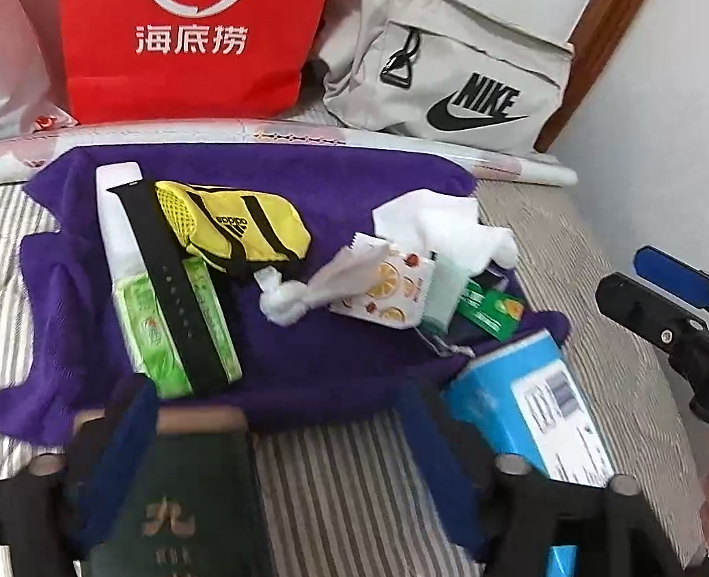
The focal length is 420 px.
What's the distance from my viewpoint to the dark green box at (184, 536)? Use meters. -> 0.135 meters, roughly.
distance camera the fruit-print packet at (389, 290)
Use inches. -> Estimated at 11.4 inches.
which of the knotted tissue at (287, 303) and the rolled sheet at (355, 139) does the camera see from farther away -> The rolled sheet is further away.
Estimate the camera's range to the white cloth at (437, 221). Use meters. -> Maybe 0.314 meters.
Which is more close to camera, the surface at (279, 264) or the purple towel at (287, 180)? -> It looks like the surface at (279, 264) is nearer.
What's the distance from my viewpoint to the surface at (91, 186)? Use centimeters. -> Approximately 24.2 centimeters.
